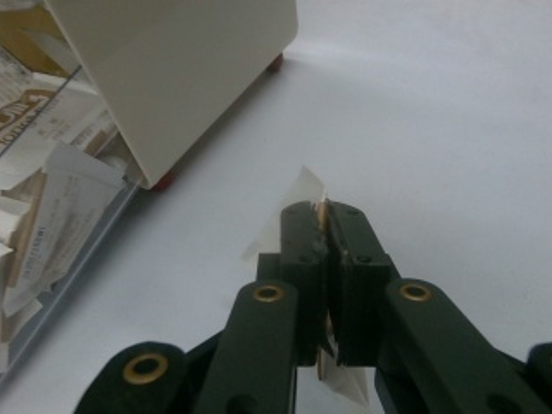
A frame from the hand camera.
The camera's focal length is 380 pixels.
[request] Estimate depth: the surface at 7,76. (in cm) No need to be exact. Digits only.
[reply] 18
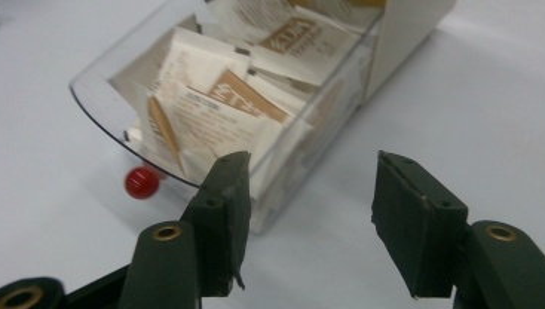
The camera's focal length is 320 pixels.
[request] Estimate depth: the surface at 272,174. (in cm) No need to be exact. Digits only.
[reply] 16
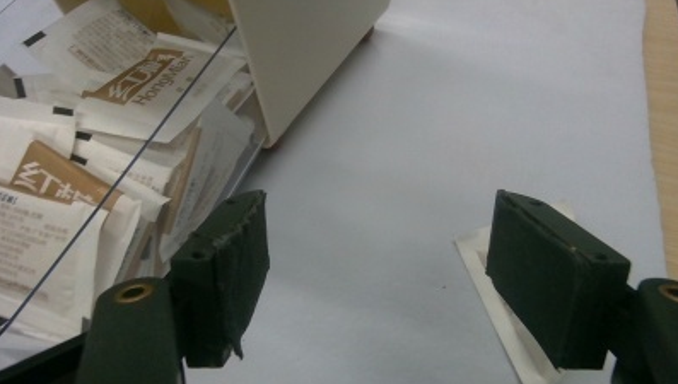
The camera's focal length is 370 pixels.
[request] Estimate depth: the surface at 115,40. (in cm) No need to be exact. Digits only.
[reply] 18
